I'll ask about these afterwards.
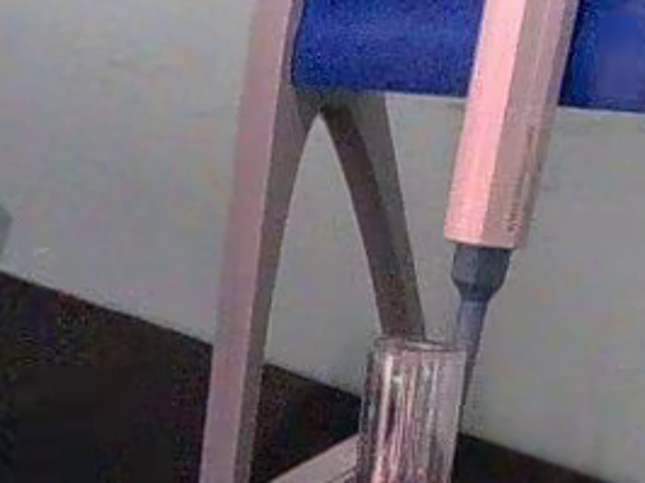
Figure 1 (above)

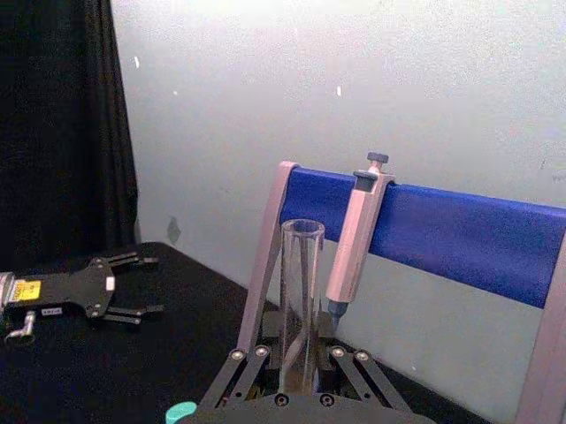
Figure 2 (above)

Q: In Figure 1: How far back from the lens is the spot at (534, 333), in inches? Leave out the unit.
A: 19.1
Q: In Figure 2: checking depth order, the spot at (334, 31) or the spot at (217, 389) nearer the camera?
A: spot at (217, 389)
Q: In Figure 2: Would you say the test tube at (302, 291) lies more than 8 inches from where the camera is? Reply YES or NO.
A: NO.
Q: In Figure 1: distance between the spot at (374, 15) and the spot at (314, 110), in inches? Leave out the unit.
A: 2.1
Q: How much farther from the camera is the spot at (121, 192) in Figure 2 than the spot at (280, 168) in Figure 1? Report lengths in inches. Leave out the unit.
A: 21.9
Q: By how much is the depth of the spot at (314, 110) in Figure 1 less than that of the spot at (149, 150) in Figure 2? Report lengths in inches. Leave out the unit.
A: 19.0
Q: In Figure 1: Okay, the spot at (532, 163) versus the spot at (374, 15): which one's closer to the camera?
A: spot at (532, 163)
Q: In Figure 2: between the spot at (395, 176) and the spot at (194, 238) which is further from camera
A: spot at (194, 238)
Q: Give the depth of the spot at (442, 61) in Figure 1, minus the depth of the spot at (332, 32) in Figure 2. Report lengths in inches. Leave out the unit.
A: -4.5
